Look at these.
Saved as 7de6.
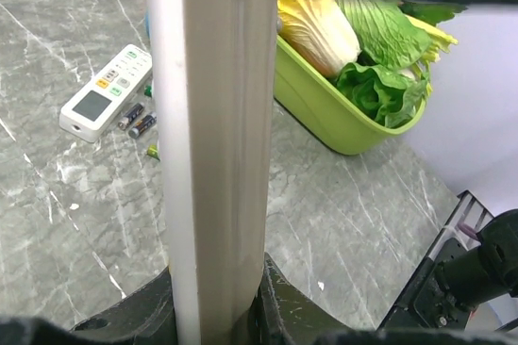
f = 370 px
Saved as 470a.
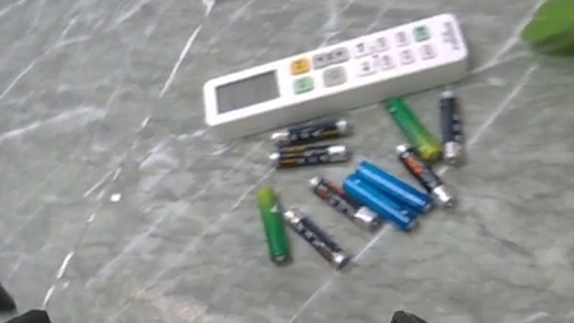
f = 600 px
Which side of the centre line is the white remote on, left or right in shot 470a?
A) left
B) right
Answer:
B
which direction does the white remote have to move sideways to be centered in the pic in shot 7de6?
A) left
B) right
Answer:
B
